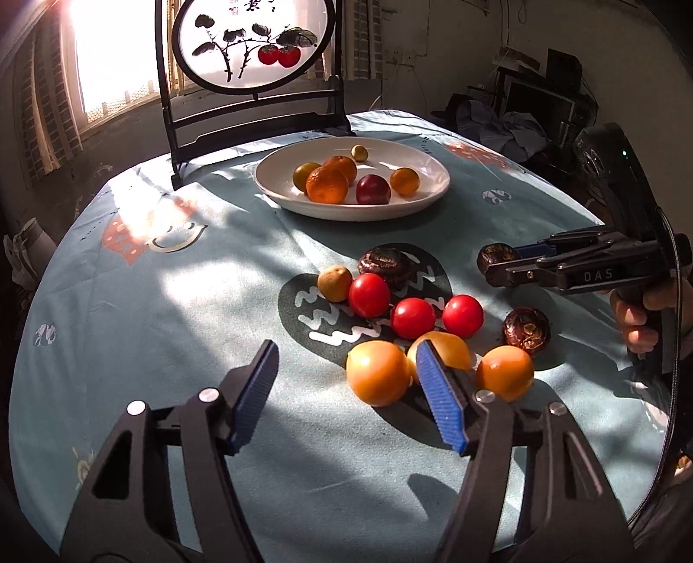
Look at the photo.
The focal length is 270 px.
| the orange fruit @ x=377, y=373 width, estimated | 3.6cm. |
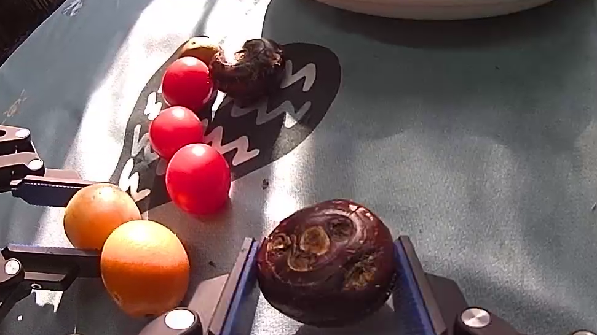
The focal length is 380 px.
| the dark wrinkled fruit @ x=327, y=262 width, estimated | 4.2cm. |
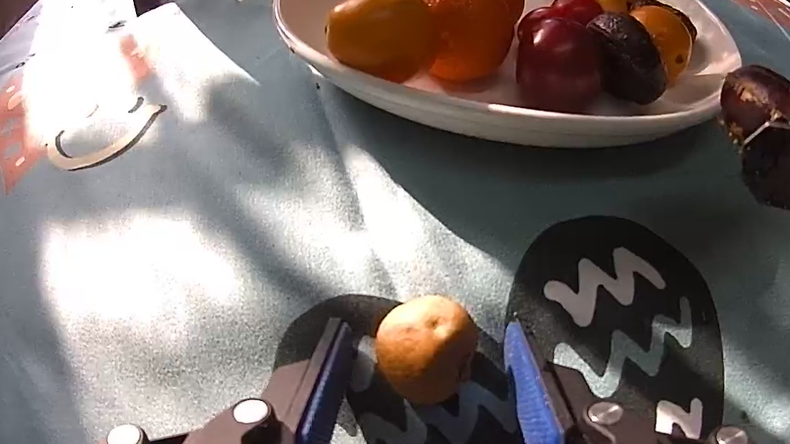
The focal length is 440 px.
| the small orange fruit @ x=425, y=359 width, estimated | 2.7cm. |
